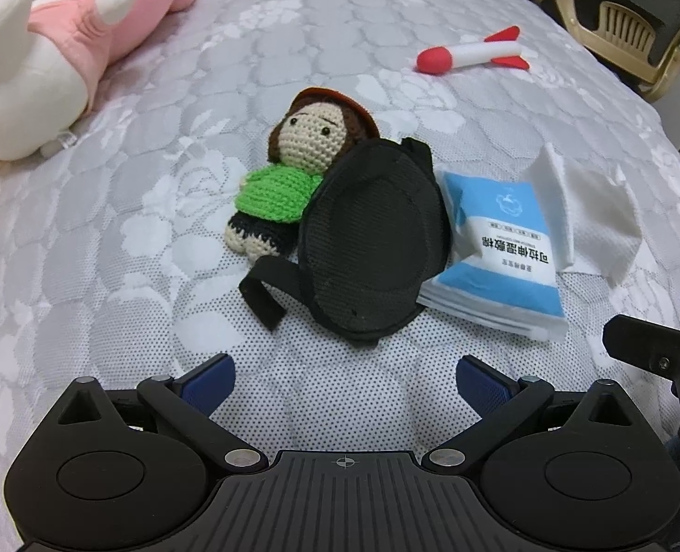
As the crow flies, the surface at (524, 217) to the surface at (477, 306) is 6.8 cm.
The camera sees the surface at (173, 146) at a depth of 28.8 cm.
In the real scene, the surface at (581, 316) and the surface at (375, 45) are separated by 38.7 cm, point to point.
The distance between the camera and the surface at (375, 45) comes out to 37.2 cm.
